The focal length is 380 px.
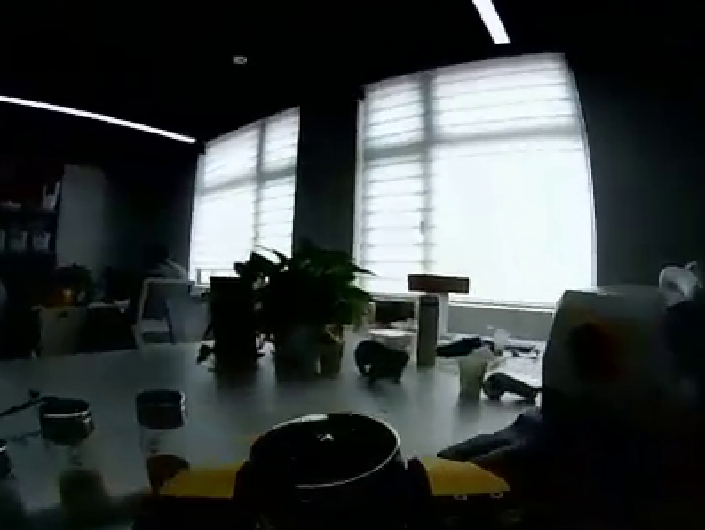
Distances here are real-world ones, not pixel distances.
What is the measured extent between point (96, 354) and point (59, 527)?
84.8cm

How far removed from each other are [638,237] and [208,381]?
2163 mm

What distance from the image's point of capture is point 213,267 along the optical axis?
3.793 metres

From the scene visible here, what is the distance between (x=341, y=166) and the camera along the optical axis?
286.7cm

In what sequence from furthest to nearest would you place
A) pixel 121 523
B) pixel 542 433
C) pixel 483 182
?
pixel 483 182
pixel 121 523
pixel 542 433

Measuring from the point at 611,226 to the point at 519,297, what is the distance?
0.735 metres

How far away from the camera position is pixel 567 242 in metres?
1.981

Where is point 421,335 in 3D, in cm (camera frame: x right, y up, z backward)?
(21.4, -21.3, -112.0)

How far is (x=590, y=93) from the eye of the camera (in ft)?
5.928

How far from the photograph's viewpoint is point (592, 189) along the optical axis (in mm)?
1829

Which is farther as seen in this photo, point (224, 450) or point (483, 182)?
point (483, 182)

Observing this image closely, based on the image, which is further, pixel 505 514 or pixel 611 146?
pixel 611 146

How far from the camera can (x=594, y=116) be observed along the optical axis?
1800 mm

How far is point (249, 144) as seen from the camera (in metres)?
3.624

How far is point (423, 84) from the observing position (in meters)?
2.580

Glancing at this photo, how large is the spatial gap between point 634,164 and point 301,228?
2511 millimetres

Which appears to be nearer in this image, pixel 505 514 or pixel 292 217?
pixel 505 514

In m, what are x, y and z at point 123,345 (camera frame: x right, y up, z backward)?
(-1.584, -0.533, -2.190)

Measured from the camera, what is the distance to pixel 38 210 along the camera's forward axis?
3354 mm

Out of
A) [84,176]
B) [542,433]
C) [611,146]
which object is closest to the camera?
[542,433]

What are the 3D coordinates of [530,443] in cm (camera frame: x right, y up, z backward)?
(7.9, -7.5, -13.6)

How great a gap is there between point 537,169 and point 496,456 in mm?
2364

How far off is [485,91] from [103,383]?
266.5cm
